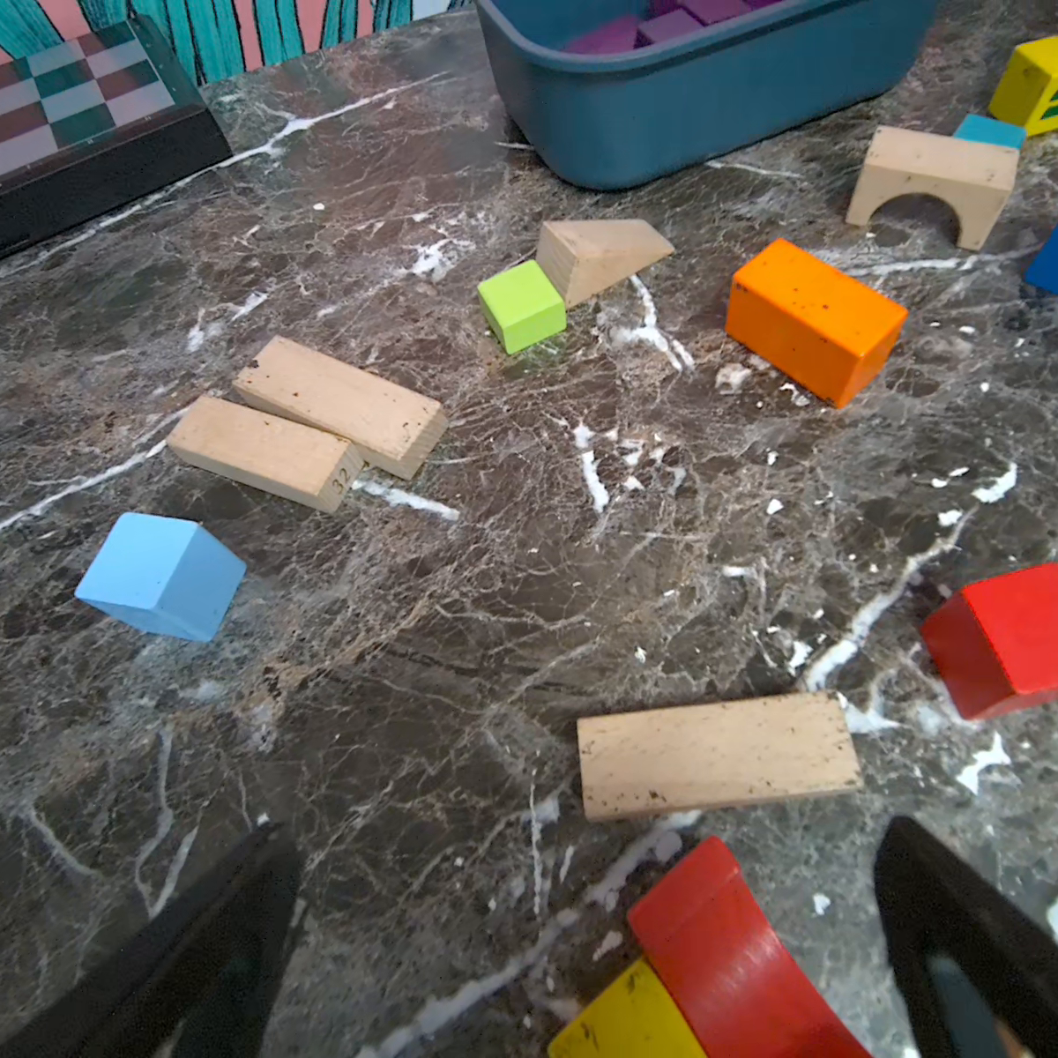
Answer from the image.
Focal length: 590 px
[request] The plain wooden bar near (x=759, y=751): how long? No need to be exact. Reply in plain English.
[reply] The real-world length of the plain wooden bar near (x=759, y=751) comes to approximately 7 cm.
